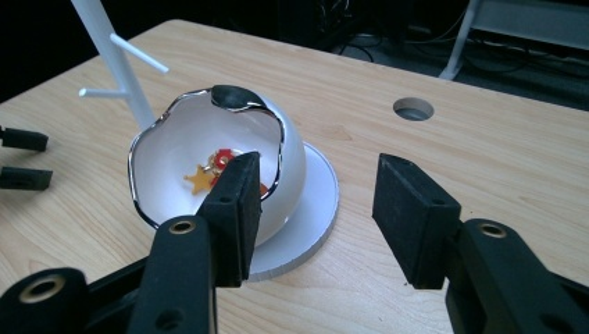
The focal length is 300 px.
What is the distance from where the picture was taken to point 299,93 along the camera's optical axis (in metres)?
0.420

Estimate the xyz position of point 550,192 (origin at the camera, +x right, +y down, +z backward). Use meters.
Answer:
(0.242, 0.024, -0.282)

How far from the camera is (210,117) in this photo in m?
0.275

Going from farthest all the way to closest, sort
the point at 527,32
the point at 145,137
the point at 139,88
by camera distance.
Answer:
the point at 527,32 > the point at 139,88 > the point at 145,137

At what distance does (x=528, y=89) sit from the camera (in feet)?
4.720

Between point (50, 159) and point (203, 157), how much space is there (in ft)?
0.749

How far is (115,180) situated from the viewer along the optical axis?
0.335 meters

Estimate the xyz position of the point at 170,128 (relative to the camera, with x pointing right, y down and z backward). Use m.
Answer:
(-0.107, -0.033, -0.261)

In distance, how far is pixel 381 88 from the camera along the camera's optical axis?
417mm

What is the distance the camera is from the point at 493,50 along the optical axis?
1677mm

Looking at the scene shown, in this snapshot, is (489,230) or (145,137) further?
(145,137)

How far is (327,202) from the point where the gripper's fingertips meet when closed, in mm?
167

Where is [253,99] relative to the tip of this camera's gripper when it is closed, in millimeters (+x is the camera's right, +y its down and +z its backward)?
(-38, -54, -103)

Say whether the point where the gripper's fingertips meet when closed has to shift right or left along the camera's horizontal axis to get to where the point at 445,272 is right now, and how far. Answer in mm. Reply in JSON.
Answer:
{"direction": "right", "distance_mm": 29}

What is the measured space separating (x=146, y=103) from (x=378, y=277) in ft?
0.921

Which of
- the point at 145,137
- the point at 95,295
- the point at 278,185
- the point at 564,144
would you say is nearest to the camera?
the point at 95,295

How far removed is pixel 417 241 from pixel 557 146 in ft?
1.154

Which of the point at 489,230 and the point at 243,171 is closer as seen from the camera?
the point at 489,230

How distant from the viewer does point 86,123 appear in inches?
16.26

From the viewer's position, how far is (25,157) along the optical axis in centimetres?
37.4

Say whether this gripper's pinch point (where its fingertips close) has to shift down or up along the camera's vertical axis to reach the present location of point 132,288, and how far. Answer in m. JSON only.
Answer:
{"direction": "down", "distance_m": 0.021}

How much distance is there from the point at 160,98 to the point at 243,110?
0.288 m

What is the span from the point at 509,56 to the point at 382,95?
1.707 meters

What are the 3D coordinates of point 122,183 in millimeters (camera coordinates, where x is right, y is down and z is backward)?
(-188, 18, -331)

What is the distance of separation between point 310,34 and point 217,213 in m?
1.600

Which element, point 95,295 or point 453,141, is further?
point 453,141

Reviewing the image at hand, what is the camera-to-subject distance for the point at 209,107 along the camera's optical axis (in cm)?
26.4
